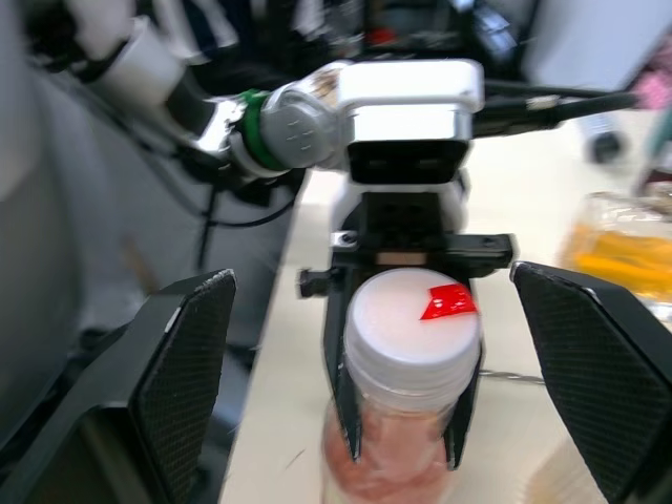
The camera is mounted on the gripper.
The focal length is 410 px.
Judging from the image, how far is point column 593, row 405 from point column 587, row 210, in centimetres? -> 32.4 cm
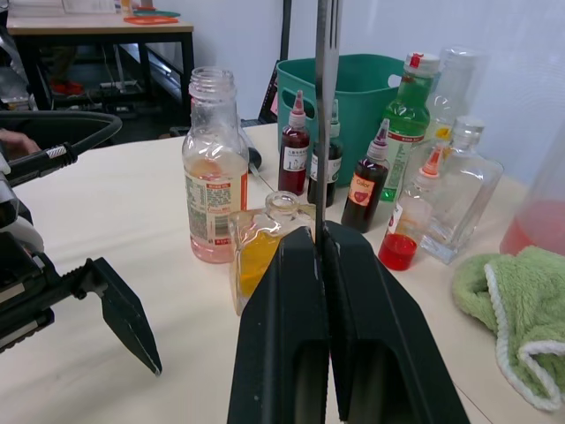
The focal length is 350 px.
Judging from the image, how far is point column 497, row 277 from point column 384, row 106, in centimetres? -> 25.2 cm
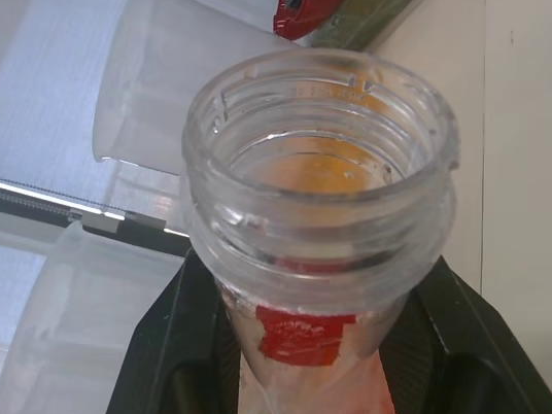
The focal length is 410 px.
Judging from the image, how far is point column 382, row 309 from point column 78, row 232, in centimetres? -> 38.2 cm
